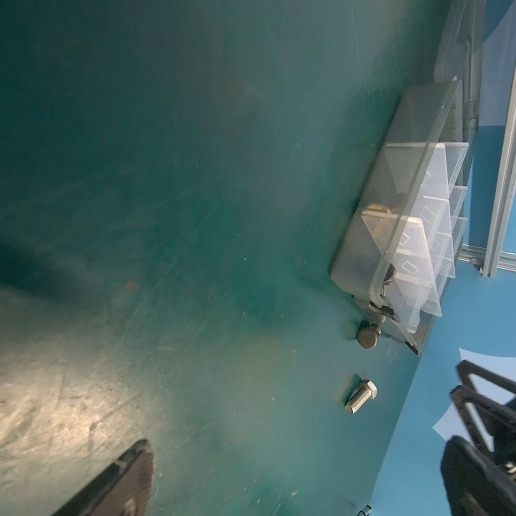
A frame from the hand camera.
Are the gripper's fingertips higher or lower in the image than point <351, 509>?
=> Higher.
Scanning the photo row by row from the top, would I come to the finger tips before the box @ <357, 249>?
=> No.
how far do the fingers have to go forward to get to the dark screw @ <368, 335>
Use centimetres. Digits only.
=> 20.7
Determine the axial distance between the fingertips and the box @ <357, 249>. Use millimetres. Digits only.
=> 161
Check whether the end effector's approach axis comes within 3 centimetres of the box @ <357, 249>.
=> No.
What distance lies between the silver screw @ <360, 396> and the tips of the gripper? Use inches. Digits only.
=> 12.4
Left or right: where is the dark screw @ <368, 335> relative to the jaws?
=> right
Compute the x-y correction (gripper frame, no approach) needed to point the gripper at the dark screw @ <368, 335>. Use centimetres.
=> right 7.9, down 13.2
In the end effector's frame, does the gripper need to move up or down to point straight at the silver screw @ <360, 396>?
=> down
